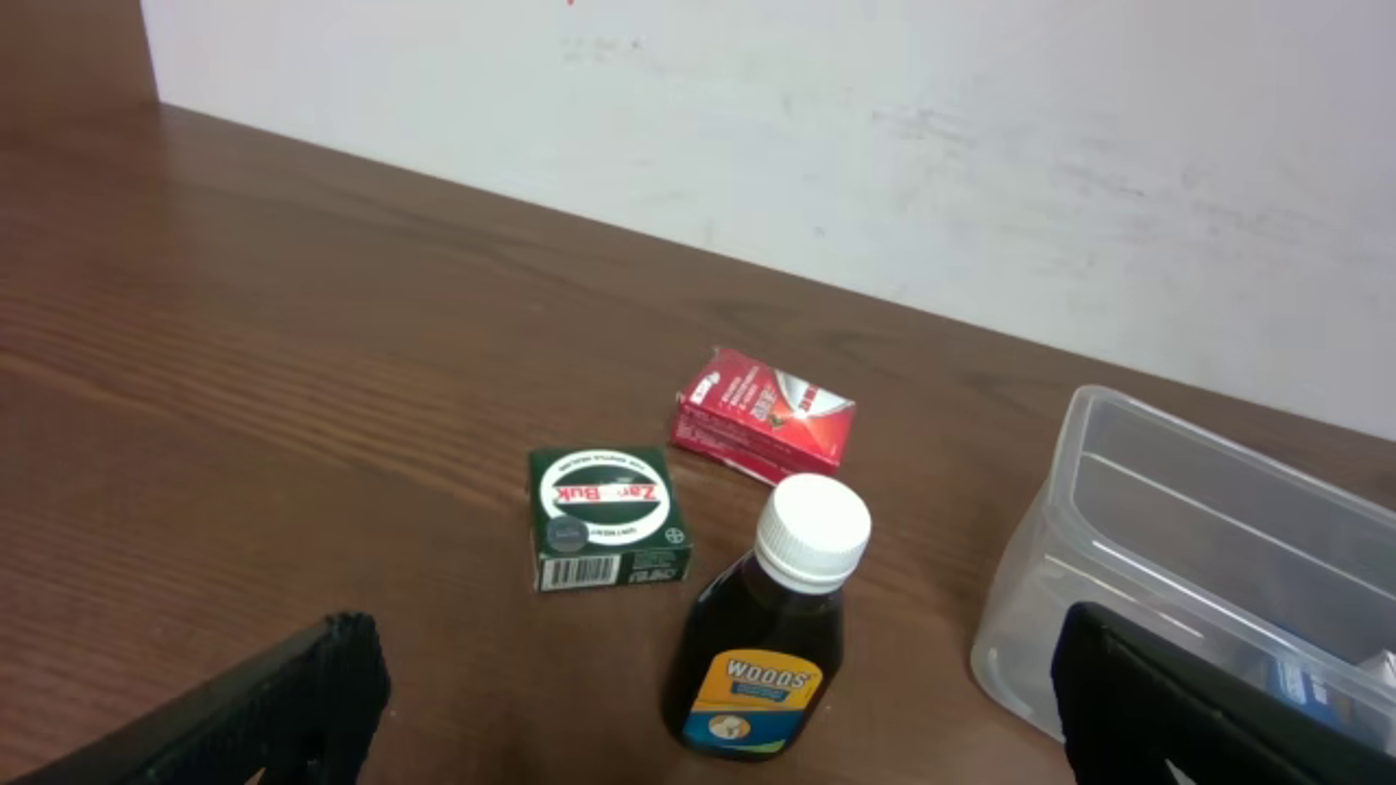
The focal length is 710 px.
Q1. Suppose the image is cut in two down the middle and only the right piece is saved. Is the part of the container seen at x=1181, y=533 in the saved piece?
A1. Yes

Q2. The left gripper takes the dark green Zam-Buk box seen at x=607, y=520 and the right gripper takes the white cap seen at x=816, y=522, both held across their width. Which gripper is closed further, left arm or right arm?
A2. Right arm

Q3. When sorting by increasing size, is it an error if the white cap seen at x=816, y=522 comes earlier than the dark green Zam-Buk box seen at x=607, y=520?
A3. No

